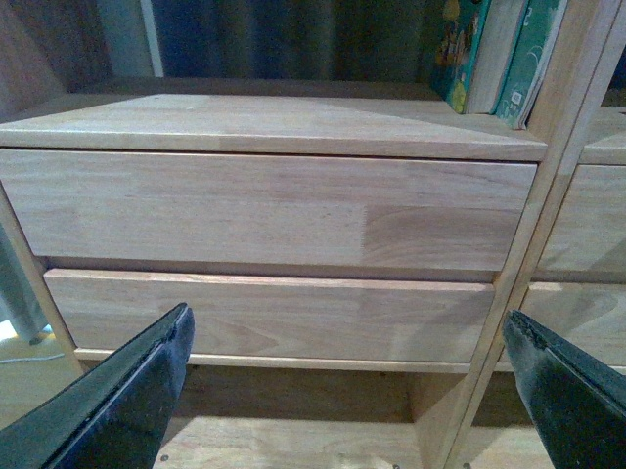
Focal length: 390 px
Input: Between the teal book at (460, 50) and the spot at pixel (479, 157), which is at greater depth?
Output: teal book at (460, 50)
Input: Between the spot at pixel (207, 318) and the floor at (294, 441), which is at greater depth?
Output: floor at (294, 441)
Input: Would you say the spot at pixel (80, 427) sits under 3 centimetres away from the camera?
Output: no
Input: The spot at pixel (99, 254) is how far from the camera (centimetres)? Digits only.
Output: 46.3
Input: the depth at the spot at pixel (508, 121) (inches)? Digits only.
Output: 16.8
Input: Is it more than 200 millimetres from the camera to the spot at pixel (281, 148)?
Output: yes
